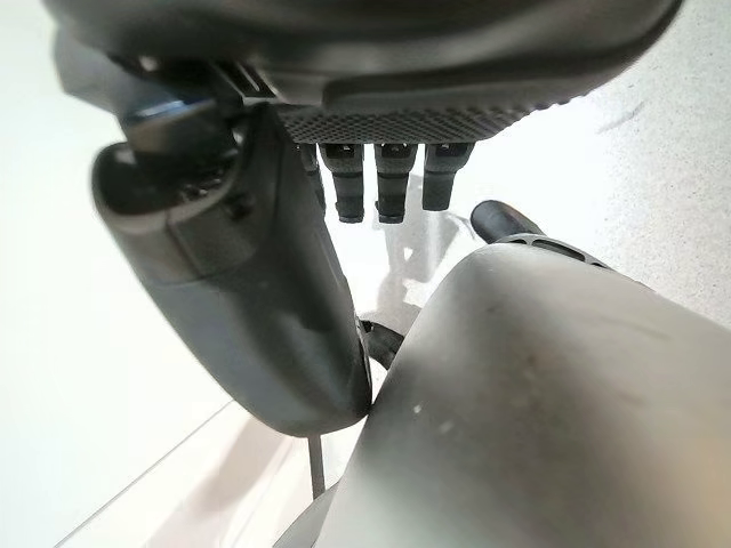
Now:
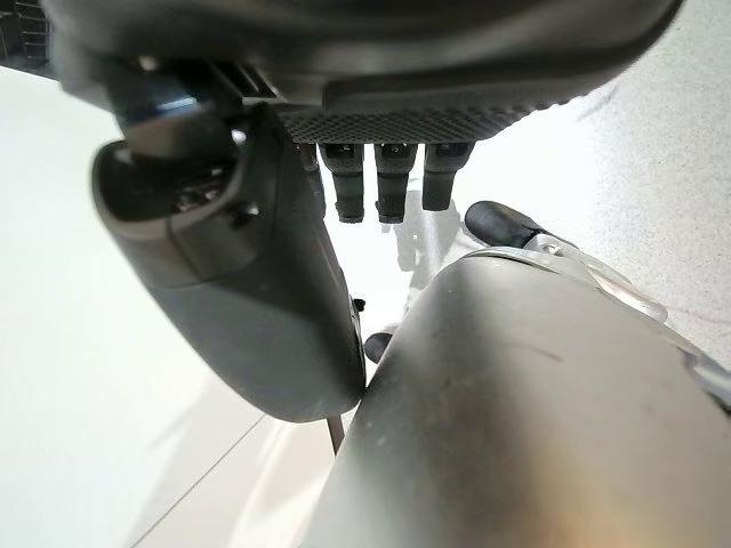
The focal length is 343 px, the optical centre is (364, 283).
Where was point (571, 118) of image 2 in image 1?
[590, 129]
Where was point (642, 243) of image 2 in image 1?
[642, 265]
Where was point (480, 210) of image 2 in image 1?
[488, 209]
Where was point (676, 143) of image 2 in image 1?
[691, 169]
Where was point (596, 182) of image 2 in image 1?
[607, 197]
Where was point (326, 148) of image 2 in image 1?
on the gripper
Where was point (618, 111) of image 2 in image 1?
[640, 128]
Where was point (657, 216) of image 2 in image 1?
[661, 239]
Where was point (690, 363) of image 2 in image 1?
out of view
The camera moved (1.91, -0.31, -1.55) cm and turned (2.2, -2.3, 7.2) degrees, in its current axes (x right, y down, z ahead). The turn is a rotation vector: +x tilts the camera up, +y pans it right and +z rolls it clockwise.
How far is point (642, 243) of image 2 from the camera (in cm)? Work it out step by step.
Match in image 1: (642, 265)
Lens distortion: small
Without the rotation = (642, 265) rotated by (-2.2, 2.3, -7.2) degrees = (661, 241)
Disparity in x = 661 − 642 = 19 px
Pixels from centre = 661 − 364 = 297 px
Depth = (focal length × move right − pixels from centre × move ahead) ÷ disparity = (343 × 1.91 − 297 × (-1.55)) ÷ 19 = (655.13 − (-460.35)) ÷ 19 = 1115.48 ÷ 19 = 58.7 cm
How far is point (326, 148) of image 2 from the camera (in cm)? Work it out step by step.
Match in image 1: it moves with the camera, so can't triangulate
Estimated depth ≈ 14.0 cm
